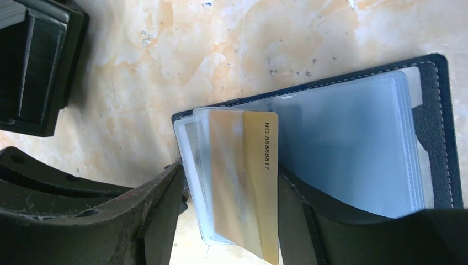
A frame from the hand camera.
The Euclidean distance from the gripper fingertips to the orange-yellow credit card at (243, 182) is 1.7 centimetres.
